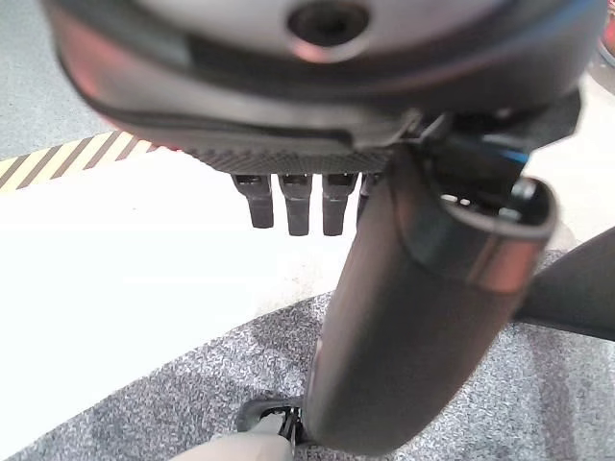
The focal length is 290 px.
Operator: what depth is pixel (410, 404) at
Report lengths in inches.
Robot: 3.0 in
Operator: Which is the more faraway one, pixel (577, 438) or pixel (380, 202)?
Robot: Pixel (577, 438)
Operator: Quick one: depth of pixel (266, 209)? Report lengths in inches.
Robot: 6.3 in
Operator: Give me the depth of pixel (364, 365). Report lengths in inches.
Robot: 2.9 in
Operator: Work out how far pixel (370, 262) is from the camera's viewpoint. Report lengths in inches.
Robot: 2.6 in
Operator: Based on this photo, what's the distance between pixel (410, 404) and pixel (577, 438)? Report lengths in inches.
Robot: 25.8 in
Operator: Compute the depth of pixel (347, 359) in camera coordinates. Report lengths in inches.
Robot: 3.0 in
